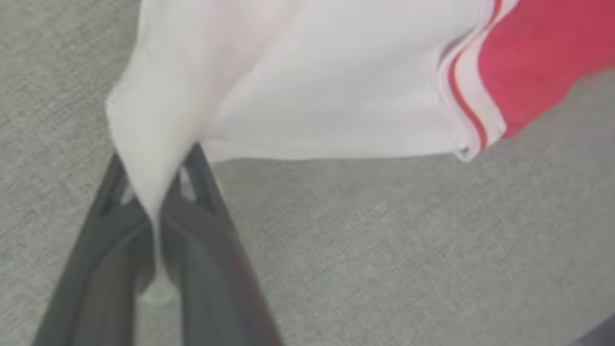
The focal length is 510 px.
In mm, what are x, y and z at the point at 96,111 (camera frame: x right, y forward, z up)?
(-76, 176, 22)

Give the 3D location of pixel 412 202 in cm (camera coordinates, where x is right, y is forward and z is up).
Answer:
(3.8, 21.2, -1.0)

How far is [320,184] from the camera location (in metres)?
0.201

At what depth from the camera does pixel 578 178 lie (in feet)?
0.750

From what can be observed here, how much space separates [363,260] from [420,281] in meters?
0.025

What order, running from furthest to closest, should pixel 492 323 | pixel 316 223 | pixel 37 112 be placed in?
pixel 492 323 → pixel 316 223 → pixel 37 112

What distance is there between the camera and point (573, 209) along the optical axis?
0.762 ft

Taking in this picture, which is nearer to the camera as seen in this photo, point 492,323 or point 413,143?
point 413,143

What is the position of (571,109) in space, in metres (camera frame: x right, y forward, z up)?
(0.099, 0.219, 0.026)

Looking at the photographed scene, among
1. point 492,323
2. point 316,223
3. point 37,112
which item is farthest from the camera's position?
point 492,323

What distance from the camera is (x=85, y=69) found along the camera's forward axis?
0.172 m

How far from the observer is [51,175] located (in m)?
0.176

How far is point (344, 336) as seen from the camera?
0.219 m

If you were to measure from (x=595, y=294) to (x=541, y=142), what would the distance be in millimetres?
74

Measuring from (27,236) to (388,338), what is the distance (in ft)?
0.479

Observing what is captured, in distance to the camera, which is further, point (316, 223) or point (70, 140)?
point (316, 223)

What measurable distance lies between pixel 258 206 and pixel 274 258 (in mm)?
21

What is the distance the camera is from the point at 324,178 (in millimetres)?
200

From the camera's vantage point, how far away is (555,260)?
0.780ft

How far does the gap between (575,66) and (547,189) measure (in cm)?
5.0

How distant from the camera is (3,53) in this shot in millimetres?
165

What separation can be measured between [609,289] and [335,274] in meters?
0.120
